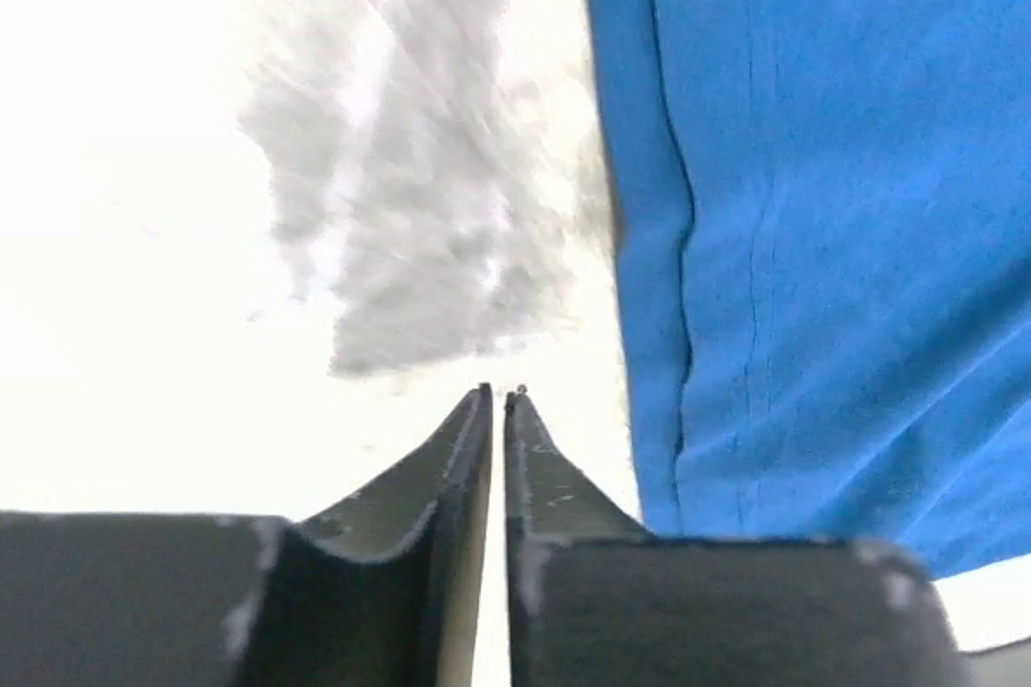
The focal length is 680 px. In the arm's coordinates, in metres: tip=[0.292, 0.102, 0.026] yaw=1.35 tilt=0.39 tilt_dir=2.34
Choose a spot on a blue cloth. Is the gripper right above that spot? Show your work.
Blue cloth: at (842, 85)
Spot straight below the gripper: (484, 357)
Error right in the picture ≈ 0.078 m
Error up in the picture ≈ 0.062 m
Picture right, in the arm's axes = (cos(yaw), sin(yaw)) = (cos(1.35), sin(1.35)) = (0.219, 0.976)
Picture up, in the arm's axes = (-sin(yaw), cos(yaw)) = (-0.976, 0.219)
Move = error right × picture right + error up × picture up = 0.078 × (0.219, 0.976) + 0.062 × (-0.976, 0.219) = (-0.043, 0.090) m
Goal = tip + move = (0.292, 0.102) + (-0.043, 0.090) = (0.249, 0.192) m
Distance to move = √((-0.043)² + 0.090²) = 0.100 m
Lined up (within 0.02 m)? 0.100 ≥ 0.02, so no
